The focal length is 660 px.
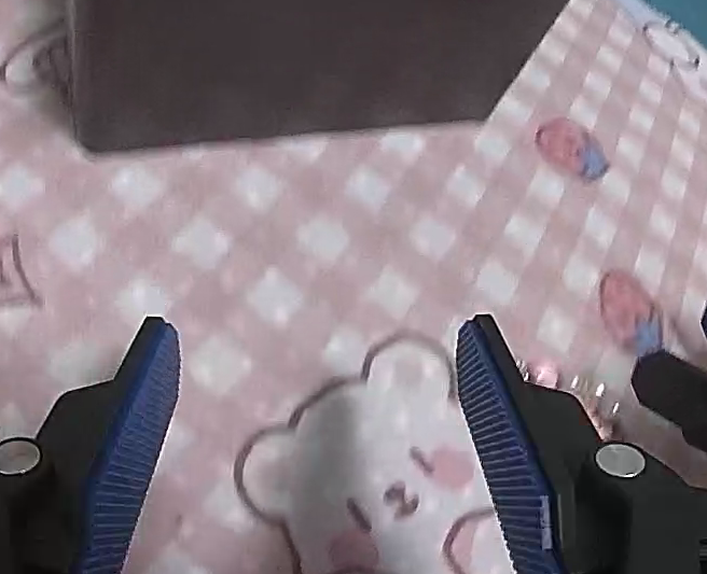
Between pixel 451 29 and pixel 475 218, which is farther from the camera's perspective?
pixel 475 218

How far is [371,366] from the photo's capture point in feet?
0.581

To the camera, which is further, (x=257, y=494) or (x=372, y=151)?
(x=372, y=151)

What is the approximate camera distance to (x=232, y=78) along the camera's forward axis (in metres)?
0.165

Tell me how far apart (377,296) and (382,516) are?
61 mm

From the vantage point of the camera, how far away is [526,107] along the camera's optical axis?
0.798ft

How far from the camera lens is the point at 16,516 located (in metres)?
0.070

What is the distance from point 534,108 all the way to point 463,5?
0.087m

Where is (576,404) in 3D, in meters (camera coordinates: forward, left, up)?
(0.098, -0.034, -0.019)

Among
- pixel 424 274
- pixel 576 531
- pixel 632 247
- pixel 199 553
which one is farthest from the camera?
pixel 632 247

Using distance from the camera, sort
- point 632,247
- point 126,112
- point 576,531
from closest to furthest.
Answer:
point 576,531, point 126,112, point 632,247

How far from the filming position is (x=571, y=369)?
0.197m

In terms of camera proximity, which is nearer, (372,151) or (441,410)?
(441,410)

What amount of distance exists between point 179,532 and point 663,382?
13.0 centimetres

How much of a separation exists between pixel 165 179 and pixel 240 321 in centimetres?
4.7

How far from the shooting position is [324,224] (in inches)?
7.56

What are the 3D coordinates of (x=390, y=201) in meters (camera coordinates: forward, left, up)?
(0.203, -0.011, 0.026)

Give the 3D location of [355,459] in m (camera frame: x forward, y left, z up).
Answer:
(0.165, -0.001, -0.044)

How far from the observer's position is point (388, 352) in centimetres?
18.1

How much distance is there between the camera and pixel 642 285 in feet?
0.729

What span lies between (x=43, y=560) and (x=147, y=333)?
0.054 meters

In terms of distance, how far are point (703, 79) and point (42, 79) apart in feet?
1.006

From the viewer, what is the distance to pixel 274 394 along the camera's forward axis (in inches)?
6.51
